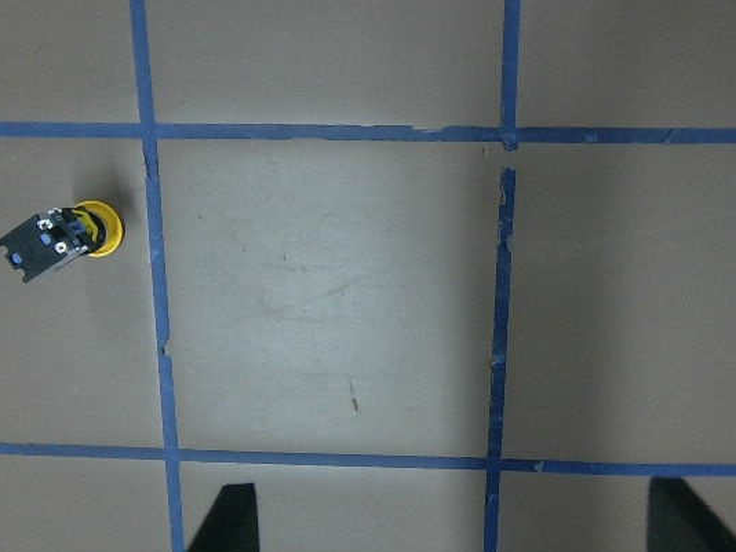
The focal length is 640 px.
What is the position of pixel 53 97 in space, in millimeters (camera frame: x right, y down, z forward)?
(-209, -119, 432)

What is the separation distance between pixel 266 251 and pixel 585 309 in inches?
8.81

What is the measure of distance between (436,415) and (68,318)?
0.900 feet

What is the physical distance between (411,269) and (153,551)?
306 mm

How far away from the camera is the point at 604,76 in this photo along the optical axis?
0.397 m

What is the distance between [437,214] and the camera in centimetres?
42.8

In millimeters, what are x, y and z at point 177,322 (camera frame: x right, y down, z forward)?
(-136, 33, 464)

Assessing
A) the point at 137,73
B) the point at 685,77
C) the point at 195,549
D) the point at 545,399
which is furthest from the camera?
the point at 545,399

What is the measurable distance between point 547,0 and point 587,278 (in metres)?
0.183

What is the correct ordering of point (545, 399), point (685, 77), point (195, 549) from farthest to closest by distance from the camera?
point (545, 399), point (685, 77), point (195, 549)

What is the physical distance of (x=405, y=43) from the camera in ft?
1.322

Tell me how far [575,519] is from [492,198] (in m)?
0.251

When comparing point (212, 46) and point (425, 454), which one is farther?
point (425, 454)

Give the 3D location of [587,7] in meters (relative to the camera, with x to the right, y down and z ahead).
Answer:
(0.137, -0.168, 0.388)

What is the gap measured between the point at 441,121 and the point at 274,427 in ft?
0.824

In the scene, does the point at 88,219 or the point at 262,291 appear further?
the point at 262,291

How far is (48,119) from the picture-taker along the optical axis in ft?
1.431

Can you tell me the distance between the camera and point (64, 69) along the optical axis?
42.7 cm

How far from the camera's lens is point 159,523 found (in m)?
0.507

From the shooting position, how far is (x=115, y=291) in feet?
1.517

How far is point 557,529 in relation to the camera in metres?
0.478

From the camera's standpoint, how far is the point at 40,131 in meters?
0.439

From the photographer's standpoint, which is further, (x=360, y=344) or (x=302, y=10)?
(x=360, y=344)
